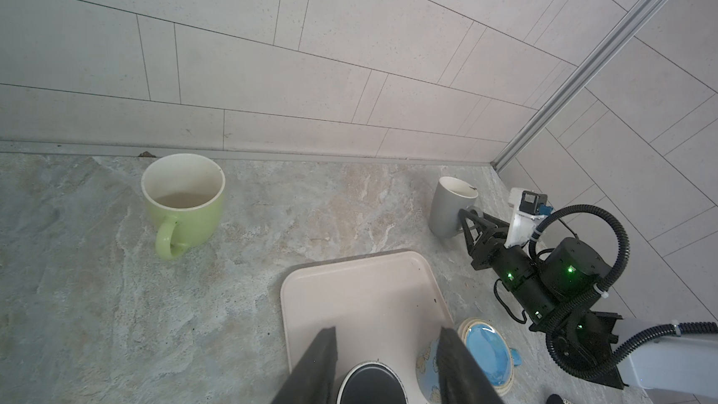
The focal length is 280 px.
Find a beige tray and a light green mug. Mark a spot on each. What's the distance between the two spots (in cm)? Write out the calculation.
Beige tray: at (376, 296), depth ≈ 46.0 cm
Light green mug: at (184, 179), depth ≈ 37.1 cm
Offset in the image plane ≈ 30.9 cm
Depth offset = 46.0 - 37.1 = 8.9 cm
Straight-line distance = √(offset in the image plane² + depth offset²) = √(30.9² + 8.9²) = 32.2 cm
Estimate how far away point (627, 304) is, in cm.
66.9
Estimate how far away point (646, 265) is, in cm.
64.1
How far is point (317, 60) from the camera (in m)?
0.48
